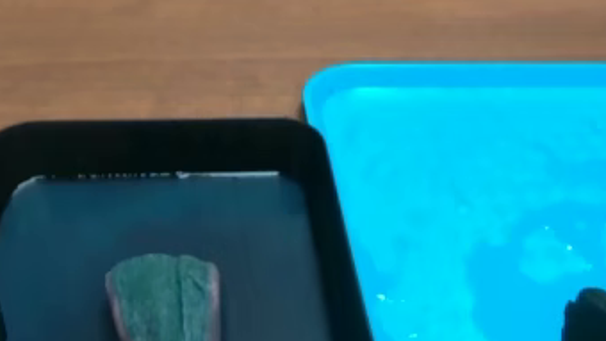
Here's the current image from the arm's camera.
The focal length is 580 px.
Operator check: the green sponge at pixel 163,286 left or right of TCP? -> Left!
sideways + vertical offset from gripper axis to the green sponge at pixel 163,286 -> Move 0.05 m left and 0.11 m down.
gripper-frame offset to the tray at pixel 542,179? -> The gripper should go 0.16 m right, 0.13 m down and 0.24 m forward.
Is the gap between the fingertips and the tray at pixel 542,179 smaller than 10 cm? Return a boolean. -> false
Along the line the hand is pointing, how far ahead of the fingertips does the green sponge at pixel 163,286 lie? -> 0.12 m more.
